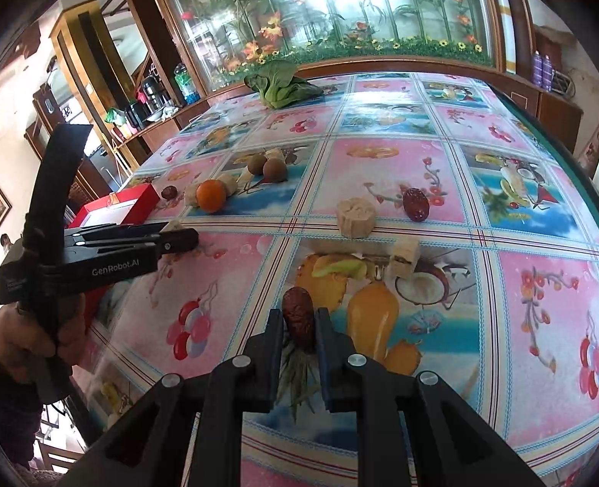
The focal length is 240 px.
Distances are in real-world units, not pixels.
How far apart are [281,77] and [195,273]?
0.386 metres

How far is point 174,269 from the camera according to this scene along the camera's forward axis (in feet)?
0.605

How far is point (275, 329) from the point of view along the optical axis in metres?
0.096

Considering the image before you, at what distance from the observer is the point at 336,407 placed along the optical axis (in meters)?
0.062

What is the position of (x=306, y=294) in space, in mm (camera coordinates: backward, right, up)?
(-125, 4, -27)

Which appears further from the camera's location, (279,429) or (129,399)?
(129,399)

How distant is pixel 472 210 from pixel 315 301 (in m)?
0.137

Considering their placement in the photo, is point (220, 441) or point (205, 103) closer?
point (220, 441)

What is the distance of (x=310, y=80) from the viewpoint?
488mm

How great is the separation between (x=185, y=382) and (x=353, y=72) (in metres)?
1.304

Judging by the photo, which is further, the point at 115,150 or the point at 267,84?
the point at 115,150

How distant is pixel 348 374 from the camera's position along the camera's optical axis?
2.79 inches

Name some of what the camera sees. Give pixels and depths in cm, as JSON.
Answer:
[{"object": "dark red date", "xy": [298, 316], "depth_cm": 11.4}]

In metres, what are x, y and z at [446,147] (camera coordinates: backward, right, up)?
(-0.201, 0.157, 0.105)

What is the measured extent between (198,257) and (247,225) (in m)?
0.050

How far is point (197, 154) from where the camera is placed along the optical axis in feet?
1.179

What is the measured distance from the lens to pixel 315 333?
0.335 feet

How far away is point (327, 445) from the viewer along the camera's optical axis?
7.7 cm
